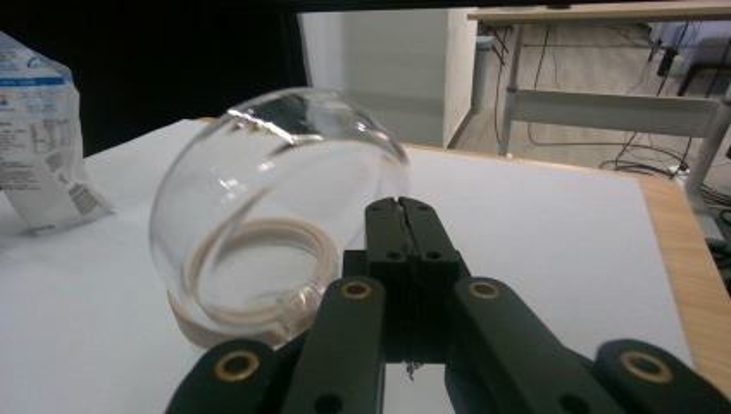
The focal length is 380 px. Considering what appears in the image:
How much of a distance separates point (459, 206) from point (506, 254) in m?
0.083

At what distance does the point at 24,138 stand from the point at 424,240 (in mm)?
405

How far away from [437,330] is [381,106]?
71.65 inches

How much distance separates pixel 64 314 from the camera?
0.288 meters

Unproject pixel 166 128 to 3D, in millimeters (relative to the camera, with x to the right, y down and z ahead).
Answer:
(-341, -134, 641)

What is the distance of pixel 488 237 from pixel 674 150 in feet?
6.819

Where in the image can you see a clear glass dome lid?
(276, 199)

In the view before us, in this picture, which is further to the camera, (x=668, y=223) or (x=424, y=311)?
(x=668, y=223)

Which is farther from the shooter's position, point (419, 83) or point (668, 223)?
point (419, 83)

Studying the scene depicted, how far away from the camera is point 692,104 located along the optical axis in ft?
4.711

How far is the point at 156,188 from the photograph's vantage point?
45.7 cm

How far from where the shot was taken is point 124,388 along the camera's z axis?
9.13 inches

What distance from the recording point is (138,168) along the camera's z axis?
51.0 cm

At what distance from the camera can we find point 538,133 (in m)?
2.229

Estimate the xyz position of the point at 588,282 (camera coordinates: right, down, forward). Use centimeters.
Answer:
(17.2, 5.8, 28.6)

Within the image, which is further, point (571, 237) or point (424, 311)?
point (571, 237)

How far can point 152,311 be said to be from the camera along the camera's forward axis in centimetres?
28.7

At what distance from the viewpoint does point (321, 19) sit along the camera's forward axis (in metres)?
1.684
